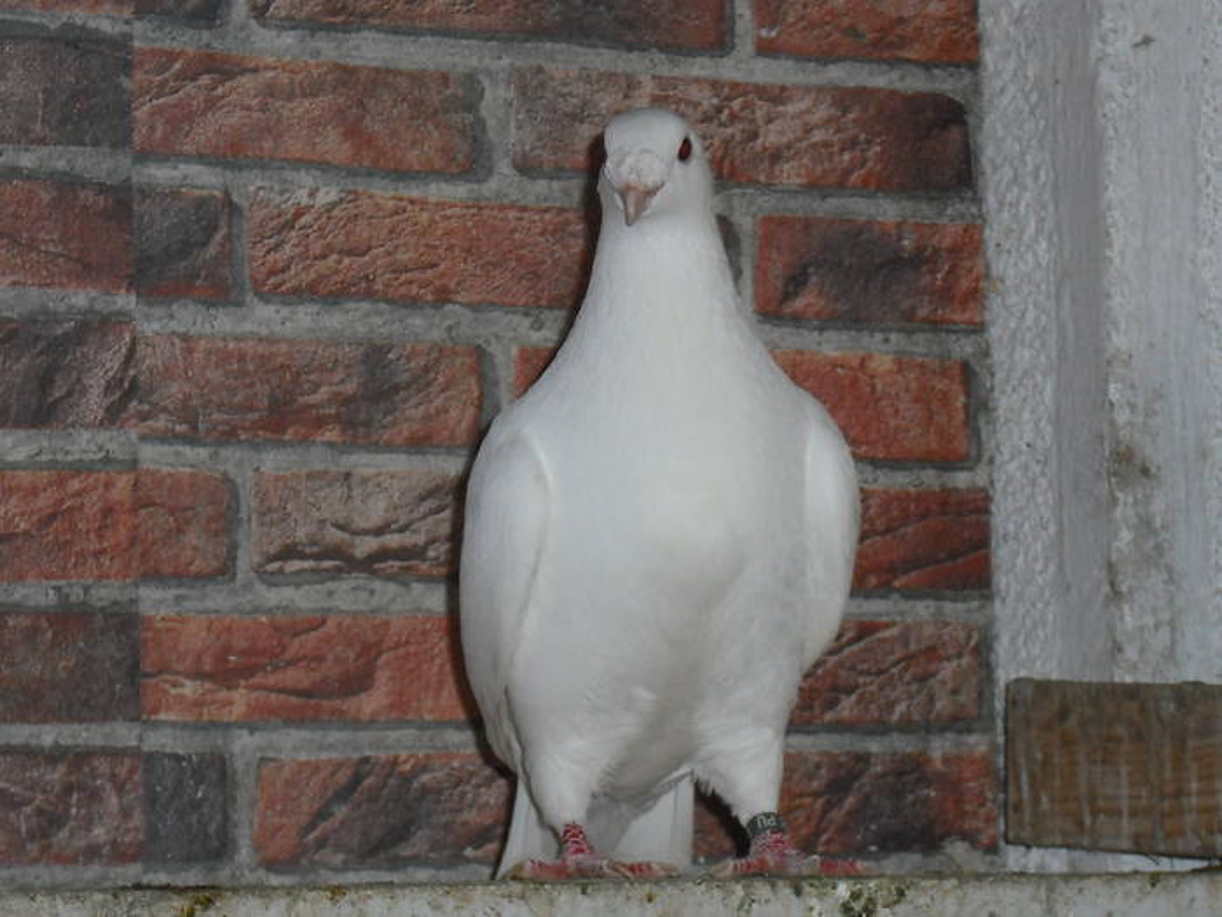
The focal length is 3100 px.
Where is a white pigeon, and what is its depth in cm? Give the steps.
Position in the image: (653, 544)
Edge pixels: (632, 874), (679, 119)
Apparent span = √((679 - 632)² + (874 - 119)²) = 756 px
Actual span ≈ 29.0 cm
Distance = focal length · actual span / apparent span = 3100 · 29.0 / 756 = 118.9 cm
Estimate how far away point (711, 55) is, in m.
1.34
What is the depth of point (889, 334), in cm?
135.7
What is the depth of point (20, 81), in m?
1.27
